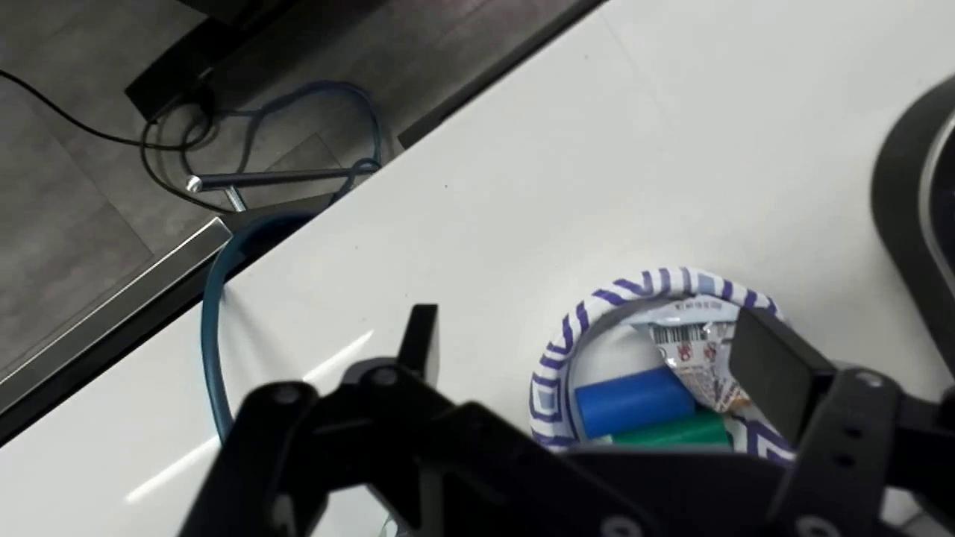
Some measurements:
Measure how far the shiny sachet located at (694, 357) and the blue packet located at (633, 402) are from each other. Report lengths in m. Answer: Approx. 0.042 m.
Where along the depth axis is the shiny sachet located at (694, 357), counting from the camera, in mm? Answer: Approx. 285 mm.
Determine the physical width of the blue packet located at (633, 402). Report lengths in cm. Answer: Approx. 3.0 cm.
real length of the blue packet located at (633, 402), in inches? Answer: Approx. 2.4 in.
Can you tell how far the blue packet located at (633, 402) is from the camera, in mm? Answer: Approx. 303 mm.
